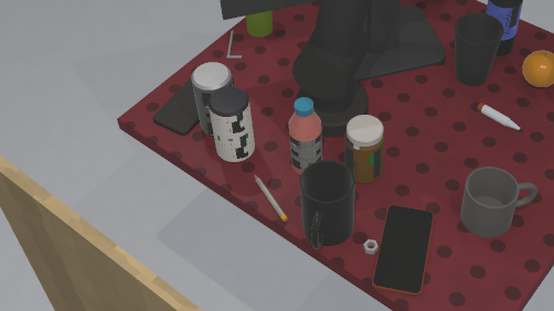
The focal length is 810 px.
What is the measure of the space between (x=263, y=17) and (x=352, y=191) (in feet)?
1.607

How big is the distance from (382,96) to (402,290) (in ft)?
1.312

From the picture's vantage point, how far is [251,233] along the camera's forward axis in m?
2.428

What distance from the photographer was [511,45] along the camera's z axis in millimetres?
1490

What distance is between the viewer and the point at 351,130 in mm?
1263

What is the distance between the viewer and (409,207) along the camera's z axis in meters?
1.284

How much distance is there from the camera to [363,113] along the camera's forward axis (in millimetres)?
1388

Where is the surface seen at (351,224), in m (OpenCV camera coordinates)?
(0.114, 0.105, 1.248)

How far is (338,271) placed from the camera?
1251mm

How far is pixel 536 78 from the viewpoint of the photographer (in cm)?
140.9

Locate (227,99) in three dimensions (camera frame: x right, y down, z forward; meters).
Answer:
(-0.078, -0.089, 1.302)

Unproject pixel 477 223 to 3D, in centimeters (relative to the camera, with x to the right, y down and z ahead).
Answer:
(30.3, 10.2, 123.2)

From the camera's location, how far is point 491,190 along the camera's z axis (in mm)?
1278

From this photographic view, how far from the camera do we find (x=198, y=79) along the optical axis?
133.5 centimetres
